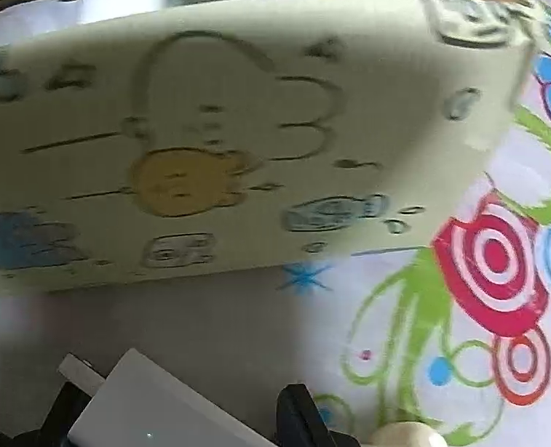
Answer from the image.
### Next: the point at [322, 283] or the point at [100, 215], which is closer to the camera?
It's the point at [100, 215].

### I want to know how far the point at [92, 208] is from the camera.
Roughly 0.078 meters.

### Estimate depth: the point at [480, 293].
Roughly 0.147 meters from the viewpoint.

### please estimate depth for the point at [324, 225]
The depth is 0.106 meters.

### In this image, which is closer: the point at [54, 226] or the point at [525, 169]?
The point at [54, 226] is nearer.

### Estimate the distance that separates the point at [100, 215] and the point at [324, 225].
Looks like 0.051 meters.

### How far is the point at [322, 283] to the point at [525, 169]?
That's roughly 0.108 meters.

